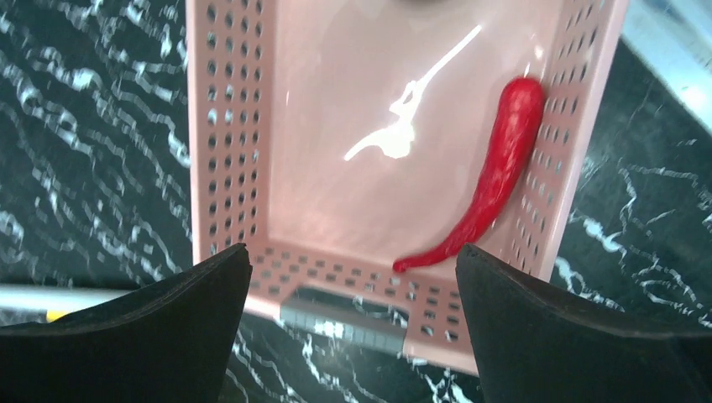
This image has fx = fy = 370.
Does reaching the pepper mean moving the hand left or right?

Confirmed: right.

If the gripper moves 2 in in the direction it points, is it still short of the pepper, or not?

Yes.

